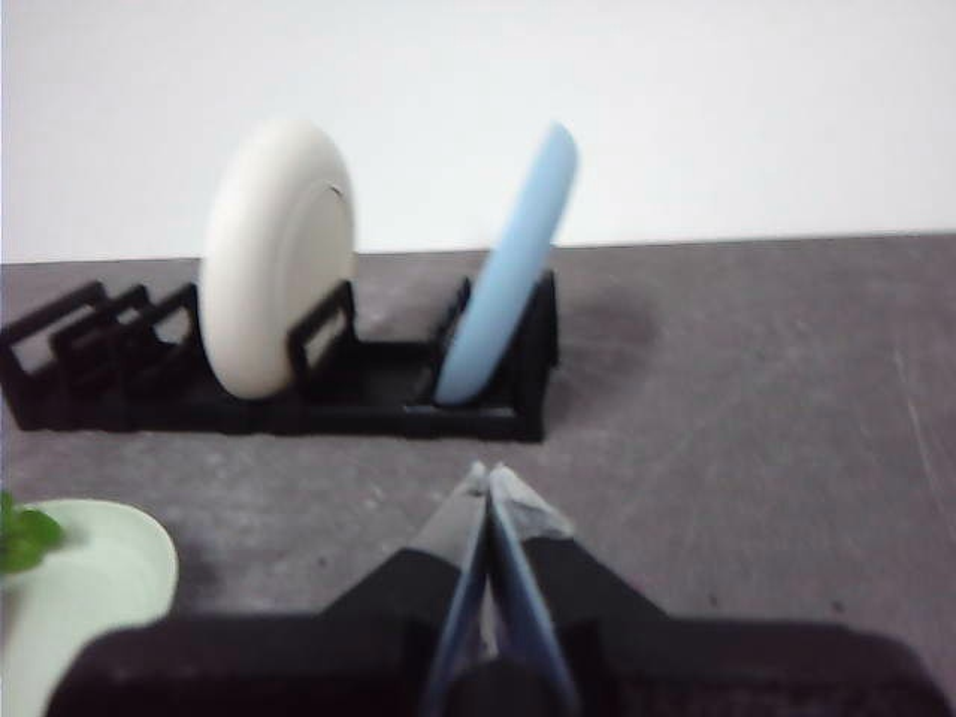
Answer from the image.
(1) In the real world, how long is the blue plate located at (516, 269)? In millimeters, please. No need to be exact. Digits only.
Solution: 176
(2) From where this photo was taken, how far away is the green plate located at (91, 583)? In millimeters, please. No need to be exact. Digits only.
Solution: 359
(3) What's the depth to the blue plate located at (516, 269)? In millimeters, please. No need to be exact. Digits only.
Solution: 359
